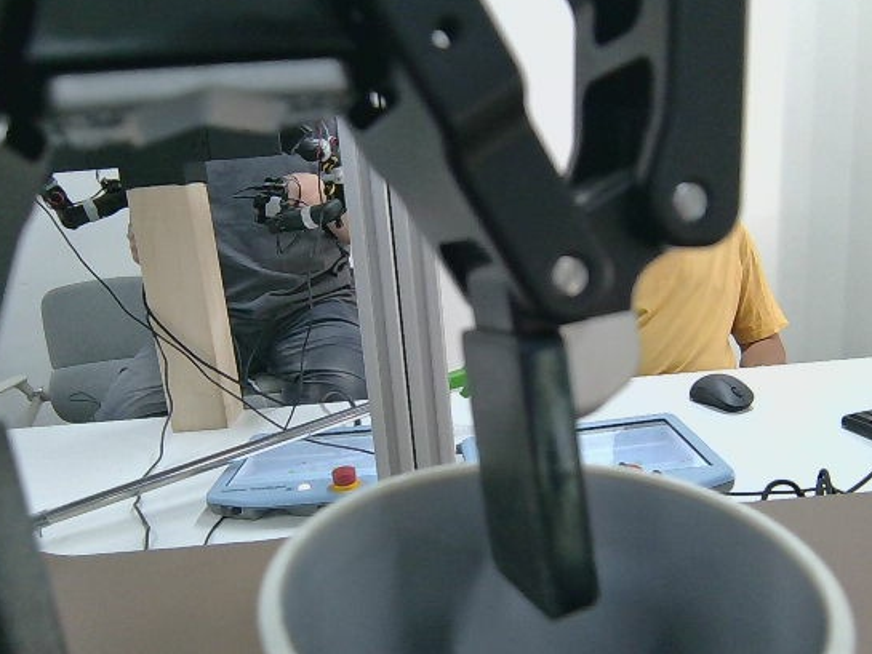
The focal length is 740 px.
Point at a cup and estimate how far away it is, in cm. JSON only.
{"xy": [717, 632], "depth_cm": 13.6}
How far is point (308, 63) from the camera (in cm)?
8.5
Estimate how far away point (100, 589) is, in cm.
56.5
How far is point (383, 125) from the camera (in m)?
0.097
